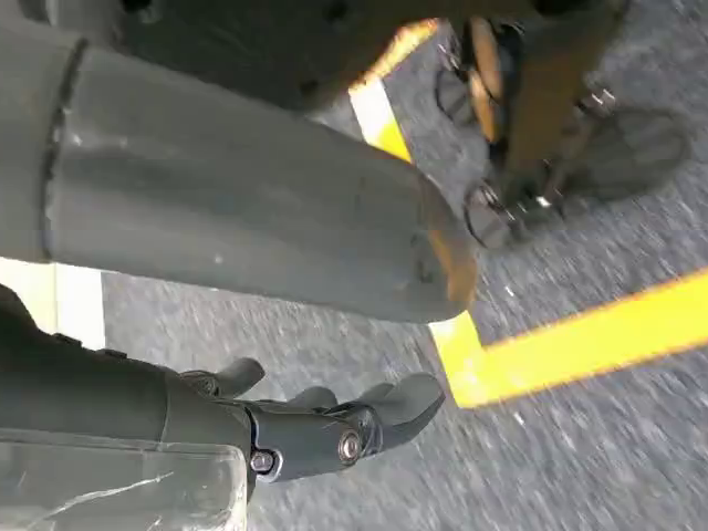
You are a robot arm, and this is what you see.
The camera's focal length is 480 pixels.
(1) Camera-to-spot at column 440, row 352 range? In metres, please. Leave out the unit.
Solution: 0.629
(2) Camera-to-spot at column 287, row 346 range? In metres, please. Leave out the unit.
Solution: 0.802
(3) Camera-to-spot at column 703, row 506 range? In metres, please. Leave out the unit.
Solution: 0.460
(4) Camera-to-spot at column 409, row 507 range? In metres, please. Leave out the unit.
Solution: 0.639
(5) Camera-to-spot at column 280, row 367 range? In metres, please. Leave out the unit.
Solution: 0.809
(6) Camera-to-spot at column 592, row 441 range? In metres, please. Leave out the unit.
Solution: 0.517
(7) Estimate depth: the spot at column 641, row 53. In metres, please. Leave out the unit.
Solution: 0.518
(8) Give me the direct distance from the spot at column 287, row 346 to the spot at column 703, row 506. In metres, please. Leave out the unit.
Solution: 0.556
